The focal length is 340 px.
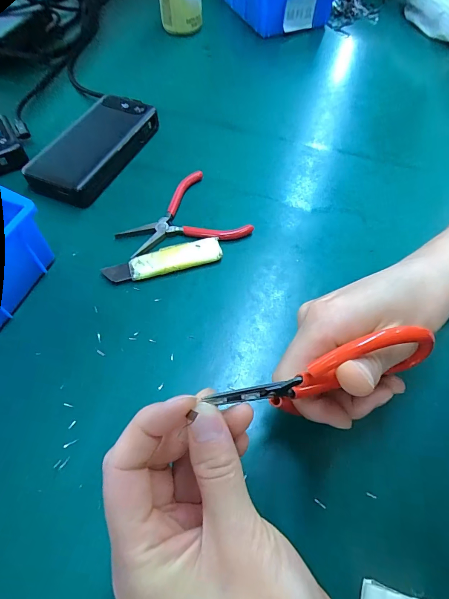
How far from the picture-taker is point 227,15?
59.8cm

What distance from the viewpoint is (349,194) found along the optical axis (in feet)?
1.176

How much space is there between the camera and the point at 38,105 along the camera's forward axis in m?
0.465

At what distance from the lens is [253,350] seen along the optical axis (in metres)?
0.268

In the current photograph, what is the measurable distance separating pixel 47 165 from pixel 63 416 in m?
0.261

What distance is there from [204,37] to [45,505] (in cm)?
65.0

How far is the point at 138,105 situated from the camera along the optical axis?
0.395m

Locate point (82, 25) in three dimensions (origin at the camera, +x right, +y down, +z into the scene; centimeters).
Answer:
(-23.6, -45.6, 56.6)

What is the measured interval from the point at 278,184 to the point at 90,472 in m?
0.314

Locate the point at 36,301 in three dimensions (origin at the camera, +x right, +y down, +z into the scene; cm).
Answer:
(-15.8, 0.2, 28.7)

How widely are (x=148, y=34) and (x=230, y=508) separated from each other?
67.2 cm

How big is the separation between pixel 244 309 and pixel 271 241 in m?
0.079

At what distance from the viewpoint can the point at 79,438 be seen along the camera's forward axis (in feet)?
0.767

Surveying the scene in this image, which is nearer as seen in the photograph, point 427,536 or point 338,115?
point 427,536

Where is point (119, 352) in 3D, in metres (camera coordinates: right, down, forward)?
(-0.082, 0.041, 0.264)

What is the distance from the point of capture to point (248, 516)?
0.130 meters

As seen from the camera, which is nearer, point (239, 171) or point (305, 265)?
point (305, 265)

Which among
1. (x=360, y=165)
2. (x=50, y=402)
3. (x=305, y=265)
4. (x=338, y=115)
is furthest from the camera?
(x=338, y=115)

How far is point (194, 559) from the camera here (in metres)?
0.127

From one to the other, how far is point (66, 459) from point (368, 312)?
0.694 ft

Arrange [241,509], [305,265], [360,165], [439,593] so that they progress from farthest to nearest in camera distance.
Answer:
[360,165]
[305,265]
[439,593]
[241,509]

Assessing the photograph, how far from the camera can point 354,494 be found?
0.218m

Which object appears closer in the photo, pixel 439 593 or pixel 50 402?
pixel 439 593
